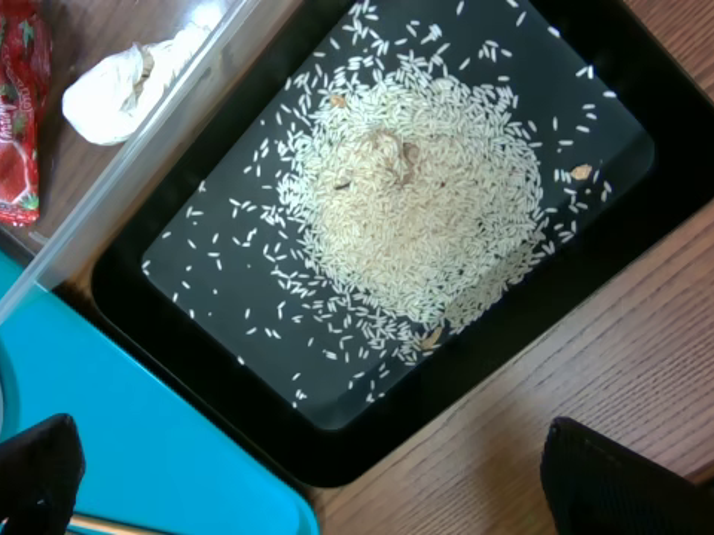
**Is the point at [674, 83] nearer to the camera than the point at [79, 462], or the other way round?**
the point at [79, 462]

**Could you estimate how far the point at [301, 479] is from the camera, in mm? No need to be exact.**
about 276 mm

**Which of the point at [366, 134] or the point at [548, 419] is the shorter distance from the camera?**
the point at [366, 134]

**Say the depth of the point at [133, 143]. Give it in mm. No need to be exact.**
about 167 mm

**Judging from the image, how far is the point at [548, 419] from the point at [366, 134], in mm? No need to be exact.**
about 205 mm

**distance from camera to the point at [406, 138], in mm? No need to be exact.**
about 253 mm

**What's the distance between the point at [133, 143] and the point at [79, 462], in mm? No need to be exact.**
about 117 mm

